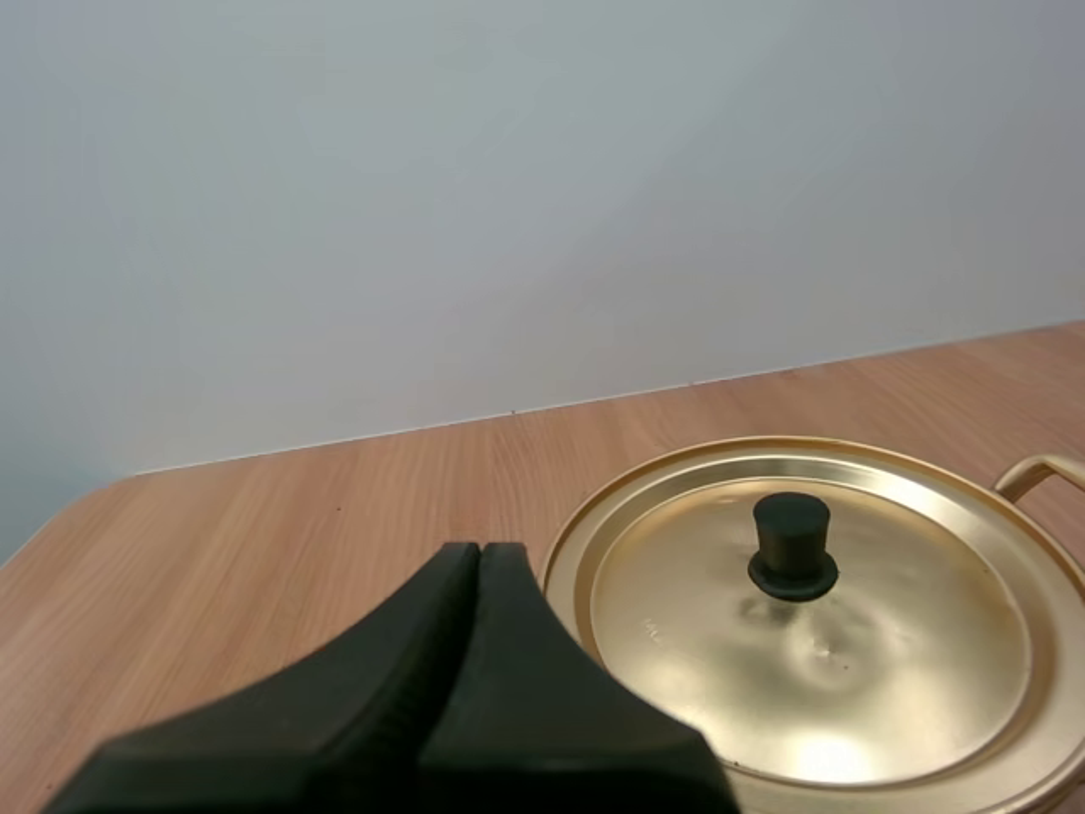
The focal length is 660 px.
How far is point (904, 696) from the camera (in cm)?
17.7
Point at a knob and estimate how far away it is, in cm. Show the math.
Pixel: (792, 546)
Opposite edges: (793, 492), (793, 601)
Span in the image = 601 − 492 = 109 px
True span ≈ 3.4 cm
Distance = focal length × true span / span in the image = 660 × 3.4 / 109 = 20.6 cm
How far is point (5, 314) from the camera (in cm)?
44.1
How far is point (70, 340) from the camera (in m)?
0.452
